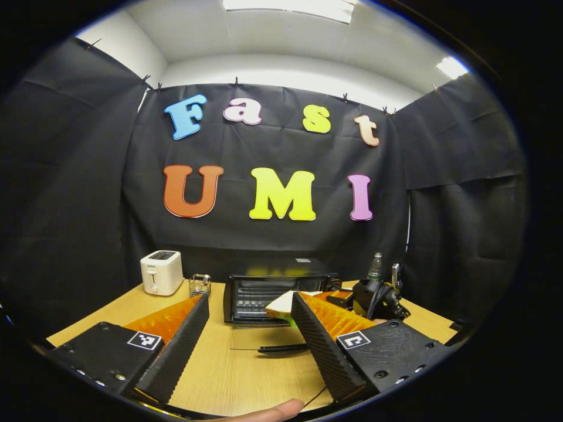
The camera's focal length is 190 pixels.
[INFO] the spot at x=147, y=104 distance from viewpoint: 750 mm
[INFO] the spot at x=147, y=104 to the spot at x=322, y=80 dist: 1215 mm
[INFO] the spot at x=264, y=90 camera depth: 934 mm
[INFO] the spot at x=213, y=143 z-depth: 859 mm
[INFO] estimated depth of the spot at x=128, y=102: 593 mm
[INFO] the spot at x=119, y=189 depth: 669 mm
